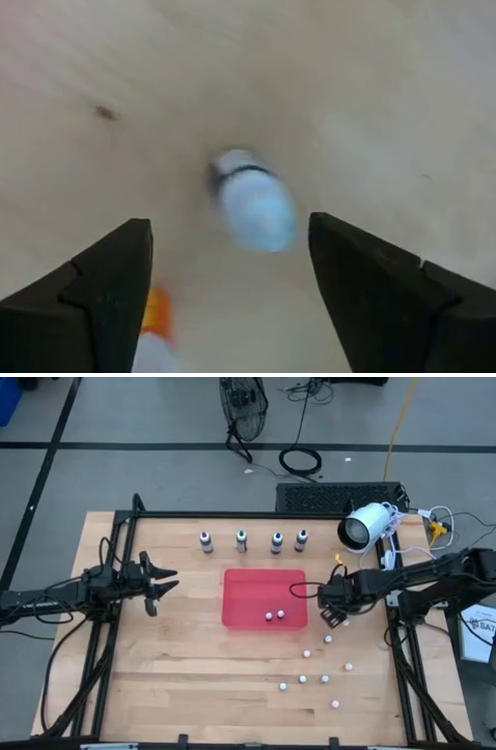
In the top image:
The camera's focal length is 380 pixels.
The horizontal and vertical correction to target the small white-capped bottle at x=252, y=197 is 0.7 centimetres right and 0.4 centimetres up.
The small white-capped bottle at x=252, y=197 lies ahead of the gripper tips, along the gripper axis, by 1.0 centimetres.
